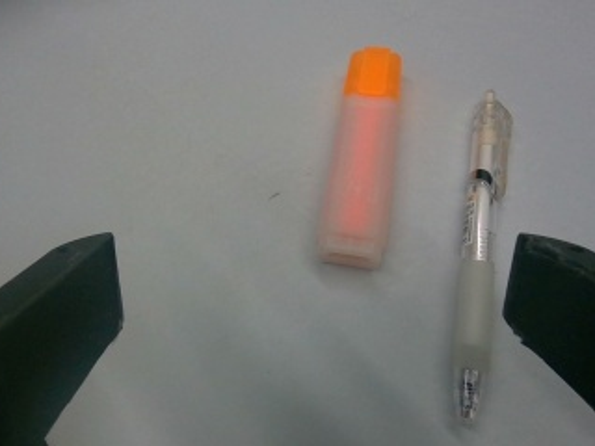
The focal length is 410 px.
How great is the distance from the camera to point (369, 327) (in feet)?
0.470

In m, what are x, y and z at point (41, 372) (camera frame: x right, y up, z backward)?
(-0.040, -0.024, -0.062)

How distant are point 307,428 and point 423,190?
104 millimetres

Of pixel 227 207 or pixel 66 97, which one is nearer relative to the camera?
pixel 227 207

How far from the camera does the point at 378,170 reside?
163 millimetres

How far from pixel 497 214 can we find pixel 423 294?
0.049m

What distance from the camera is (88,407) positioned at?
5.15 inches

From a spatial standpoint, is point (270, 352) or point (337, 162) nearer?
point (270, 352)

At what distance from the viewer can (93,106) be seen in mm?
210

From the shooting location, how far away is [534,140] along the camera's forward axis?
0.187 m

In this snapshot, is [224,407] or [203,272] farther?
[203,272]

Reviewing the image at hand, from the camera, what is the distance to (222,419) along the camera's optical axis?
0.422 feet

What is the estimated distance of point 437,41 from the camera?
229 mm

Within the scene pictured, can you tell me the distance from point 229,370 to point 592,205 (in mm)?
156

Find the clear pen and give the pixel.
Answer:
(480, 244)

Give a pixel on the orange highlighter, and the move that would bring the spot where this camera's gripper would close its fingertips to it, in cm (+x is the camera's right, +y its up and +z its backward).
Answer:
(361, 157), offset (2.3, 3.3, -5.2)

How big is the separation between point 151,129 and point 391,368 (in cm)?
15.5

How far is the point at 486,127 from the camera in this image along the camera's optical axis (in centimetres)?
18.7

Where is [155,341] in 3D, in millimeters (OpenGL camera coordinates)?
(-51, -42, -142)
